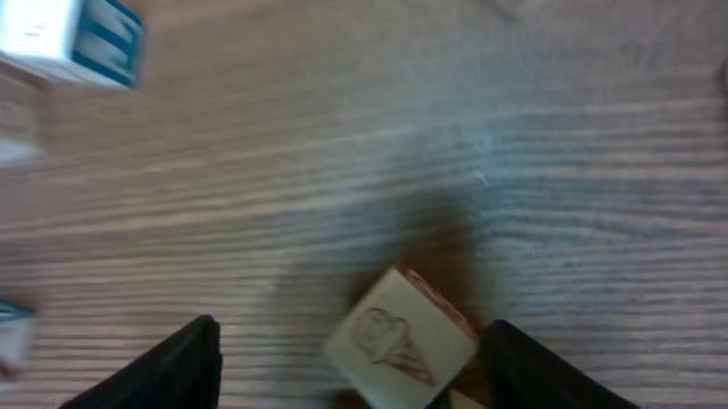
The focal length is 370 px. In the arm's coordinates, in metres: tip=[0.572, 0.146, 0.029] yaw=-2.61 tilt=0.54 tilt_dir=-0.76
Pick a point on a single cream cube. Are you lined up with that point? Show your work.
Single cream cube: at (397, 340)
Where the gripper would land: (360, 338)
Offset right in the picture ≈ 0.009 m
Offset up in the picture ≈ 0.000 m
Picture right, in the arm's axes = (cos(yaw), sin(yaw)) = (cos(-2.61), sin(-2.61)) = (-0.862, -0.507)
Picture up, in the arm's axes = (-sin(yaw), cos(yaw)) = (0.507, -0.862)
Move = offset right × picture right + offset up × picture up = 0.009 × (-0.862, -0.507) + 0.000 × (0.507, -0.862) = (-0.008, -0.005) m
Goal = tip + move = (0.572, 0.146) + (-0.008, -0.005) = (0.564, 0.141) m
Length of the move = √((-0.008)² + (-0.005)²) = 0.009 m
Lined up (within 0.02 m)? 0.009 < 0.02, so yes
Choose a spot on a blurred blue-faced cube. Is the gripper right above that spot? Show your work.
Blurred blue-faced cube: at (88, 41)
Where the gripper would land: (360, 338)
Offset right in the picture ≈ -0.105 m
Offset up in the picture ≈ 0.098 m
Picture right, in the arm's axes = (cos(yaw), sin(yaw)) = (cos(-2.61), sin(-2.61)) = (-0.862, -0.507)
Picture up, in the arm's axes = (-sin(yaw), cos(yaw)) = (0.507, -0.862)
Move = offset right × picture right + offset up × picture up = -0.105 × (-0.862, -0.507) + 0.098 × (0.507, -0.862) = (0.140, -0.031) m
Goal = tip + move = (0.572, 0.146) + (0.140, -0.031) = (0.712, 0.115) m
Length of the move = √(0.140² + (-0.031)²) = 0.143 m
Lined up (within 0.02 m)? 0.143 ≥ 0.02, so no
